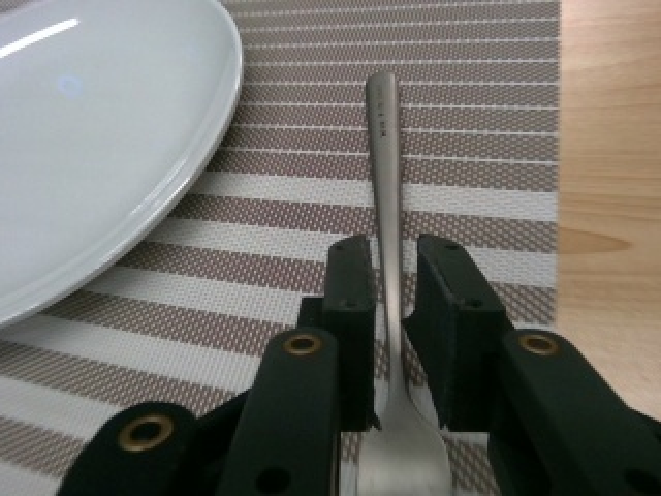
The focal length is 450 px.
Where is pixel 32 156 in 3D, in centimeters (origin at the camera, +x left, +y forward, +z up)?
(13.4, 20.8, 4.1)

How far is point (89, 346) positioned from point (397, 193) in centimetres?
11.5

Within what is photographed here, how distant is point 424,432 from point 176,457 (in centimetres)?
6.3

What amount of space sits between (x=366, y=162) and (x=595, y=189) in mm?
77

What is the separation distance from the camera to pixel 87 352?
0.15 metres

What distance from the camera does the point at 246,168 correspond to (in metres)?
0.18

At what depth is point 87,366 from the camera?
15.0cm

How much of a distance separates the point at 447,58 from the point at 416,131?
0.04 m

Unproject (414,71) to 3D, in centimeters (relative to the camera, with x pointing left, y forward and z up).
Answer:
(-3.4, 18.2, 7.2)

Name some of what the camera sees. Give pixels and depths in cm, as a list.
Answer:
- fork (387, 187): 15.0 cm
- plate (50, 156): 20.5 cm

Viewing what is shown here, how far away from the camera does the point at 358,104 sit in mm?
180

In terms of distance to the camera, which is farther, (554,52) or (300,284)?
(554,52)

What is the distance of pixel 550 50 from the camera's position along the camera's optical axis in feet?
0.56

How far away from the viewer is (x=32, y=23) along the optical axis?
9.94 inches

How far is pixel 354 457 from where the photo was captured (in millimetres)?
96

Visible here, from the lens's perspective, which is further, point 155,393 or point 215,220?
point 215,220

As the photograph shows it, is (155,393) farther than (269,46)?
No

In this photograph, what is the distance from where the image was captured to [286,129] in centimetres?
18.3
